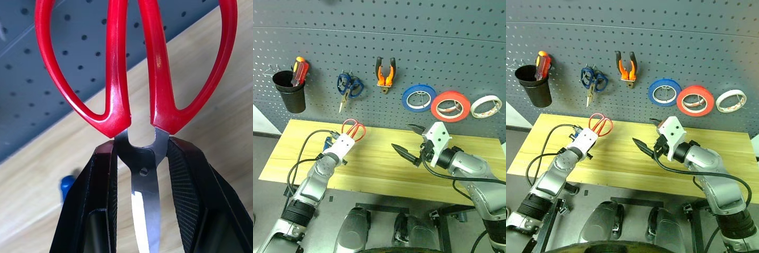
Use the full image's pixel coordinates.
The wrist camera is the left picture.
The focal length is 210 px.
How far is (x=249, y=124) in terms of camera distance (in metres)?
0.17

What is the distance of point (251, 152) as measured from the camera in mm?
160

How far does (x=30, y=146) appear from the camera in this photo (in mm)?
293

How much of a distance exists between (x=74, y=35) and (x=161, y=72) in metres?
0.15

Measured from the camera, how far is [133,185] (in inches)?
3.85

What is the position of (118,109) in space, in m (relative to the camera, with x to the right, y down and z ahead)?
(-0.004, -0.008, 0.091)

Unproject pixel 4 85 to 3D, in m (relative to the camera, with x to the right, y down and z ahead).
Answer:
(-0.135, -0.045, 0.226)

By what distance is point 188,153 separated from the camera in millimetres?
78

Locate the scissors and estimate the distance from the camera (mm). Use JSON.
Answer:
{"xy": [161, 89], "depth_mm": 88}

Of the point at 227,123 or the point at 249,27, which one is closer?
the point at 227,123

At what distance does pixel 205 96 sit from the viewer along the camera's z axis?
3.68 inches

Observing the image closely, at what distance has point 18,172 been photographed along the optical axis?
0.28 meters

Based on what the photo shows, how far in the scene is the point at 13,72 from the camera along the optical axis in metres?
0.22

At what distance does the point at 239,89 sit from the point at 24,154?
27.9 centimetres

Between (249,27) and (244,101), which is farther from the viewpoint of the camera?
(249,27)

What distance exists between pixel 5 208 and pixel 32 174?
57mm

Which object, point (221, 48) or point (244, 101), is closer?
point (221, 48)

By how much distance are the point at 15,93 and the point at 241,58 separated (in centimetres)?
24.3
